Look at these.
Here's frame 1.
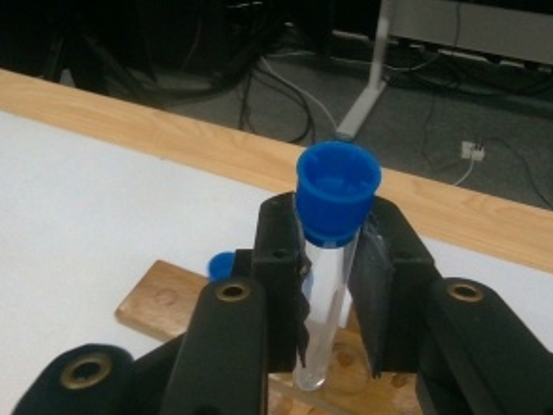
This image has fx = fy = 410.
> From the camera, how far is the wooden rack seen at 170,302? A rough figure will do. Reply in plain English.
Looks like 19cm.
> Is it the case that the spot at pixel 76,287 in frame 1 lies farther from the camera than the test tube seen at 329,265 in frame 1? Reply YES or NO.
YES
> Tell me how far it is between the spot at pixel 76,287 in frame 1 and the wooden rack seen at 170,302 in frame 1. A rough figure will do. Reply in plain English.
approx 15cm
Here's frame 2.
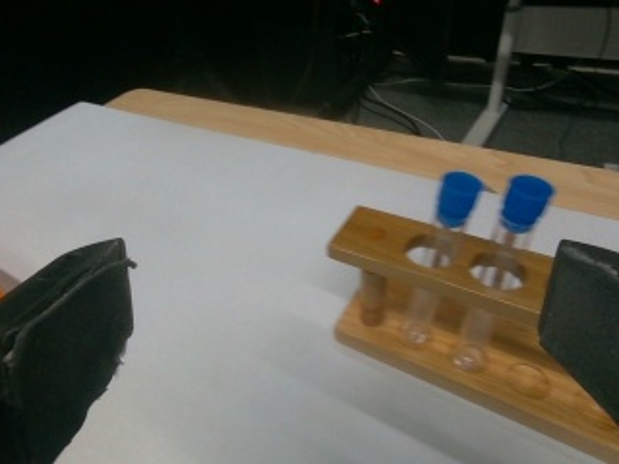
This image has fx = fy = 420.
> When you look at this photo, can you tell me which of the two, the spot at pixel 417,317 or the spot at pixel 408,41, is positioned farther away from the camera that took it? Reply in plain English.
The spot at pixel 408,41 is further.
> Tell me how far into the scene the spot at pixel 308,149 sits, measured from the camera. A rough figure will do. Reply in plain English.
The spot at pixel 308,149 sits about 48cm away.
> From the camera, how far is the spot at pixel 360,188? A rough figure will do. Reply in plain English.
It's roughly 38cm from the lens.
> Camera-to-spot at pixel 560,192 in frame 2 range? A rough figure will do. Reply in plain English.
38cm or so.
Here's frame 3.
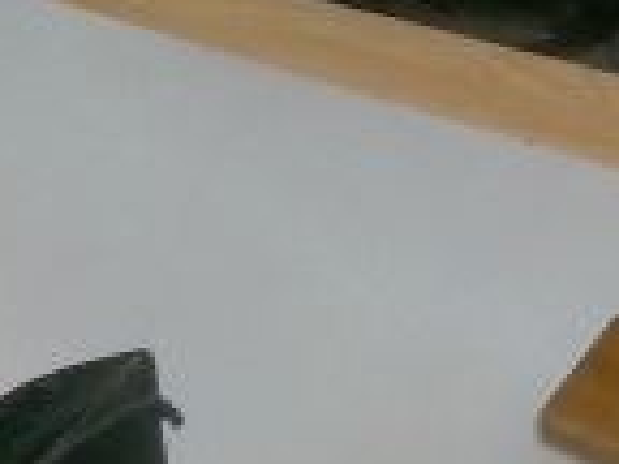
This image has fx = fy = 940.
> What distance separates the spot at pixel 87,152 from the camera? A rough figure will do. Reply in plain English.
It's about 46cm away.
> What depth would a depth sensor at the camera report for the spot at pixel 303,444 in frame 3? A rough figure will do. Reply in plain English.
I'd say 30cm.
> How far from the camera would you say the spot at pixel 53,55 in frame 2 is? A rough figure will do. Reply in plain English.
112cm, roughly.
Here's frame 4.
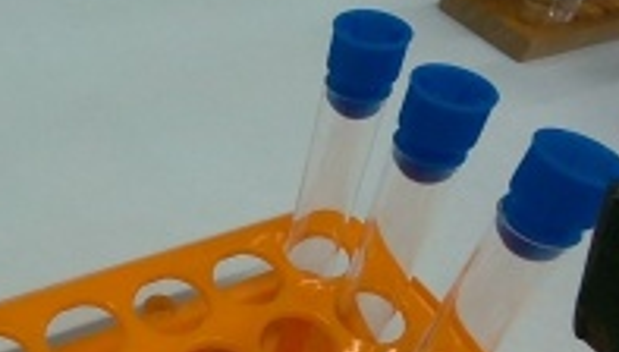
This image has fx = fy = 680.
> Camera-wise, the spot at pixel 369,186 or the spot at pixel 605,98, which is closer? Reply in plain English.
That's the spot at pixel 369,186.
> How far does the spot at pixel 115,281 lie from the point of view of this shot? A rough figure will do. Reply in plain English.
I'd estimate 16cm.
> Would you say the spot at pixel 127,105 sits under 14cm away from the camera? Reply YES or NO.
NO
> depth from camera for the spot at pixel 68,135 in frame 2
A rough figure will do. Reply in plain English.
Maybe 52cm.
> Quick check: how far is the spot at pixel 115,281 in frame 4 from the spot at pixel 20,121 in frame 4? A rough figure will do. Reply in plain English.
Just about 15cm.
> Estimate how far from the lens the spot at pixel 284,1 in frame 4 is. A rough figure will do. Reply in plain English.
The spot at pixel 284,1 in frame 4 sits about 41cm away.
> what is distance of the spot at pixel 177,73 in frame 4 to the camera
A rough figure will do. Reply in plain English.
Roughly 33cm.
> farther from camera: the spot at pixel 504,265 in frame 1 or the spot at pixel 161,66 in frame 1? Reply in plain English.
It's the spot at pixel 161,66 in frame 1.
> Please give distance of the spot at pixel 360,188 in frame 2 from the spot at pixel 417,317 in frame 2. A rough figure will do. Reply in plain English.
Close to 17cm.
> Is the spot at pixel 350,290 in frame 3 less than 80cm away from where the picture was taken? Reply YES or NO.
YES
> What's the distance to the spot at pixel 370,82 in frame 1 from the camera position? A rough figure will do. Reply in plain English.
That's 166cm.
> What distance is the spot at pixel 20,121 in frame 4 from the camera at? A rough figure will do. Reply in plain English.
28cm from the camera.
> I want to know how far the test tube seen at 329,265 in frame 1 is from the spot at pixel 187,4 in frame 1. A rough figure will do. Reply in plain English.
Just about 155cm.
